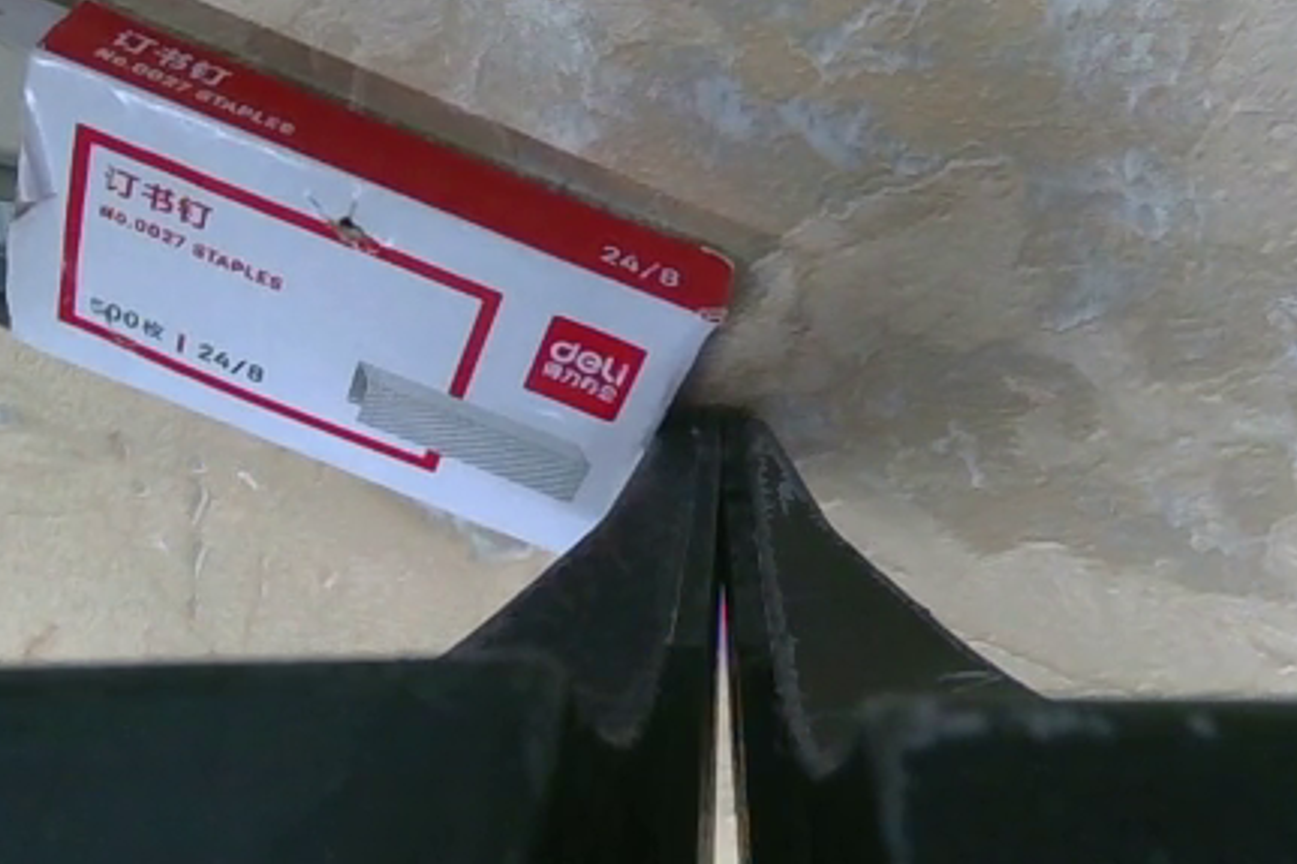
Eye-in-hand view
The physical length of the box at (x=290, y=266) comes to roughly 66 millimeters.
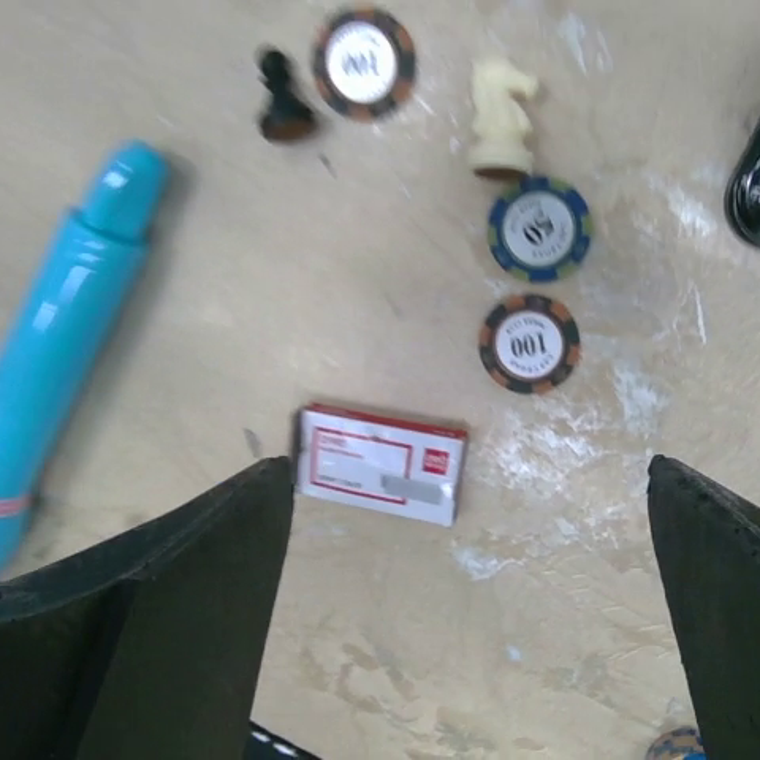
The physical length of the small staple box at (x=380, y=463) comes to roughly 71 millimeters.
